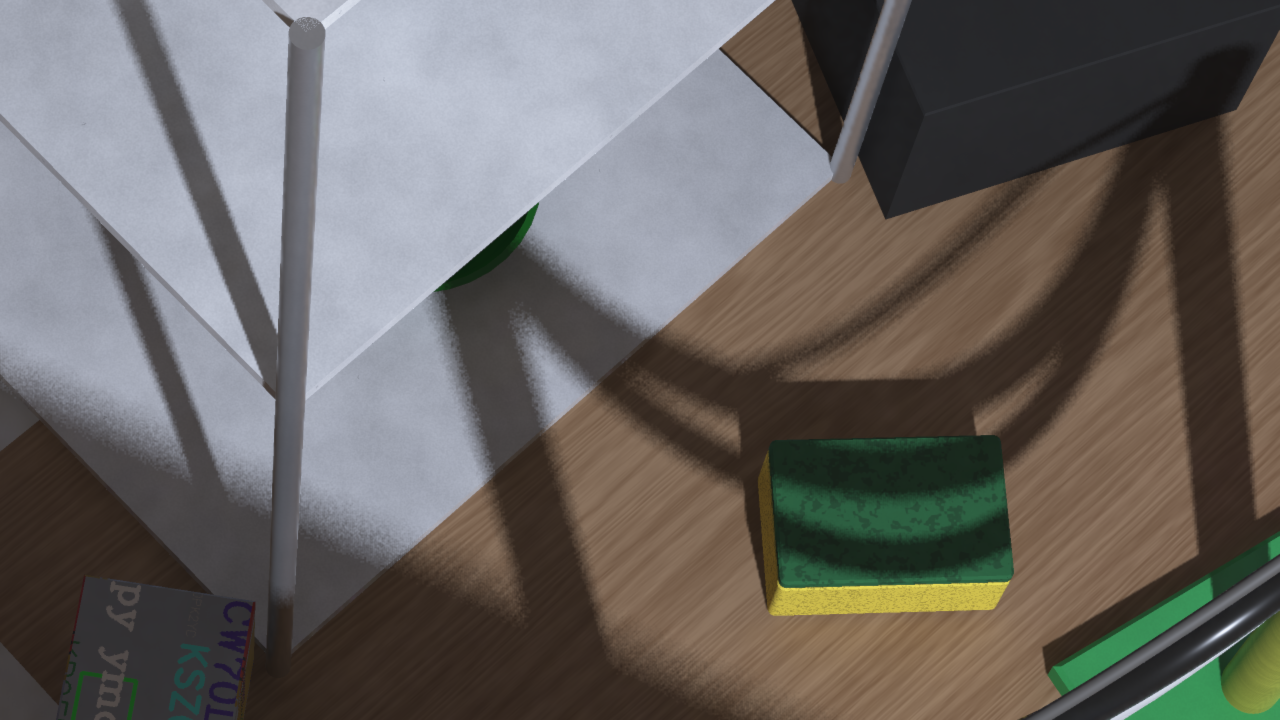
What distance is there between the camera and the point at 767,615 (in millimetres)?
1546

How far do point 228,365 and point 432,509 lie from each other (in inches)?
3.83

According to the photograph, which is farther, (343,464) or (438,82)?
(343,464)

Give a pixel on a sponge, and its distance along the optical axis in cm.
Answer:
[884,525], 152.1 cm

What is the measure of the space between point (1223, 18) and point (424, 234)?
39.7 cm

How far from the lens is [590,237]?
159.1 centimetres

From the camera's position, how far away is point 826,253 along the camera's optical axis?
1.605 meters

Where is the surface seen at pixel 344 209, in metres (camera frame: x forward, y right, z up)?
(1.299, -0.095, 0.048)

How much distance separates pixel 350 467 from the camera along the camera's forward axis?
1.545 m

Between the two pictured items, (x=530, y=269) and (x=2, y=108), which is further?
(x=530, y=269)

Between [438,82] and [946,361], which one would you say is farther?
[946,361]

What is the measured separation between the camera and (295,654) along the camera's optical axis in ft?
4.992

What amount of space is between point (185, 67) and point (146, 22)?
0.067 ft

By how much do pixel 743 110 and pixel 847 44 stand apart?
55mm

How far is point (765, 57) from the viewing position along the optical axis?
5.364ft

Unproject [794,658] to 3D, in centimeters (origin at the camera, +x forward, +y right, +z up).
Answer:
(154.0, 5.9, -11.4)

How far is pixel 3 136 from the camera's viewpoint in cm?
158.3

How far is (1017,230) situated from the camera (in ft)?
5.305
